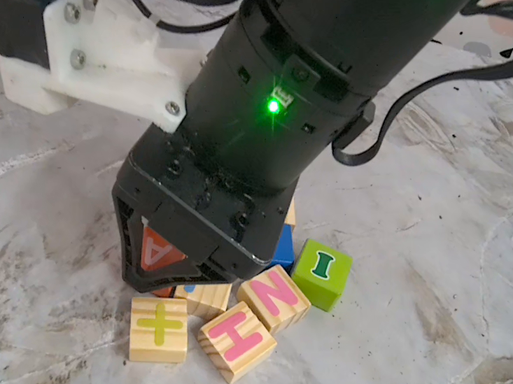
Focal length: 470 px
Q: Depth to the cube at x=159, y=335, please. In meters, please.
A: That's 0.240 m.
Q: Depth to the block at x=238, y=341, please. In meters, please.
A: That's 0.243 m.
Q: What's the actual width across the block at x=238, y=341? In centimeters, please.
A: Best guess: 3.4 cm.
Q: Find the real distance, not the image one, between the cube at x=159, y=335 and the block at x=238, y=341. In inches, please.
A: They're about 1.6 in apart.
